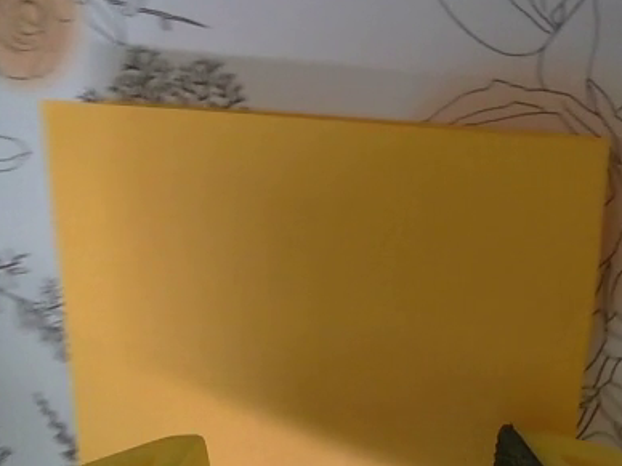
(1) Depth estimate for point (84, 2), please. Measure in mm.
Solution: 124 mm
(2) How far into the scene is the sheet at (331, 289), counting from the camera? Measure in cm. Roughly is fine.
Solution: 11 cm
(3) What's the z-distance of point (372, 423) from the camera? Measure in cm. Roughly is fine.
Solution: 11 cm
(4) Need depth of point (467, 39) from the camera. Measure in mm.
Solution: 94 mm
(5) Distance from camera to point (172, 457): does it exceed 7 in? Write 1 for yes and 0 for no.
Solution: 0
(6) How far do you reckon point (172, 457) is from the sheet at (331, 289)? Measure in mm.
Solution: 39 mm
